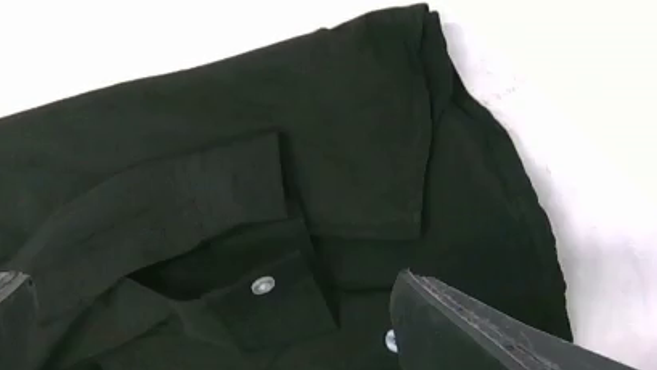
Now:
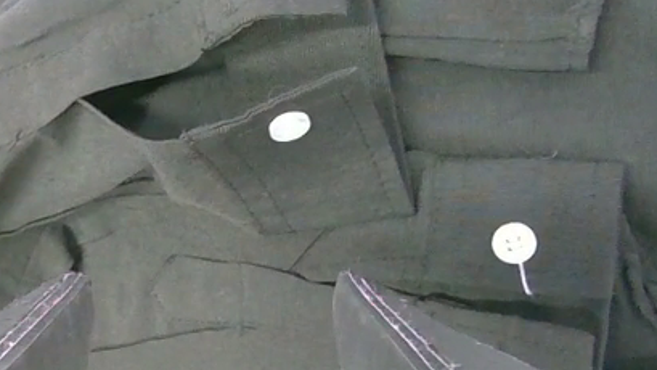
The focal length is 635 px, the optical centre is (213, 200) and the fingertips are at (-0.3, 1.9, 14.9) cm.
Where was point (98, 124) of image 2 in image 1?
[138, 292]
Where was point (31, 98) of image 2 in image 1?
[88, 277]
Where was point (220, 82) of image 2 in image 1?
[210, 259]
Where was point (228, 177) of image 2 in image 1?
[225, 318]
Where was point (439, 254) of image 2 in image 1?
[356, 352]
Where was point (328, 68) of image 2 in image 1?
[280, 248]
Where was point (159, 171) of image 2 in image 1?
[184, 320]
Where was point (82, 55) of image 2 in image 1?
[121, 247]
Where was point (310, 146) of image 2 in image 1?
[274, 295]
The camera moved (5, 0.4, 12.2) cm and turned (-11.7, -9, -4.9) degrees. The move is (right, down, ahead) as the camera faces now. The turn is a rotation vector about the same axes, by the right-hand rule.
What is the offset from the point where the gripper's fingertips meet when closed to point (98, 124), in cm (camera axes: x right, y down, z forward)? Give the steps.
In image 1: (138, 292)
Lens distortion: small
Corrected for the turn = (138, 292) rotated by (11.7, 9, 4.9) degrees = (237, 159)
Parallax in x = 237 − 98 = 139 px
Pixels from centre = 237 − 213 = 24 px
Depth = (focal length × move right − pixels from centre × move ahead) ÷ parallax = (635 × 5 − 24 × 12.2) ÷ 139 = (3175 − 292.8) ÷ 139 = 2882.2 ÷ 139 = 20.7 cm
Right of the camera = (x − centre x) × depth ÷ focal length = (98 − 213) × 20.7 ÷ 635 = -3.7 cm
Down from the camera = (y − centre y) × depth ÷ focal length = (124 − 200) × 20.7 ÷ 635 = -2.5 cm
From the fingertips = (right, down, depth) − fingertips = (-3.7, -2.5, 20.7) − (-0.3, 1.9, 14.9) = (-3.4, -4.4, 5.8) cm
Is that point where the fingertips would close? no
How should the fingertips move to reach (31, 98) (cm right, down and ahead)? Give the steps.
In image 1: (88, 277)
Lens distortion: small
Corrected for the turn = (88, 277) rotated by (11.7, 9, 4.9) degrees = (189, 140)
Parallax in x = 189 − 31 = 158 px
Pixels from centre = 189 − 213 = -24 px
Depth = (focal length × move right − pixels from centre × move ahead) ÷ parallax = (635 × 5 − (-24) × 12.2) ÷ 158 = (3175 − (-292.8)) ÷ 158 = 3467.8 ÷ 158 = 21.9 cm
Right of the camera = (x − centre x) × depth ÷ focal length = (31 − 213) × 21.9 ÷ 635 = -6.3 cm
Down from the camera = (y − centre y) × depth ÷ focal length = (98 − 200) × 21.9 ÷ 635 = -3.5 cm
From the fingertips = (right, down, depth) − fingertips = (-6.3, -3.5, 21.9) − (-0.3, 1.9, 14.9) = (-6.0, -5.4, 7.0) cm
Is that point where the fingertips would close? no
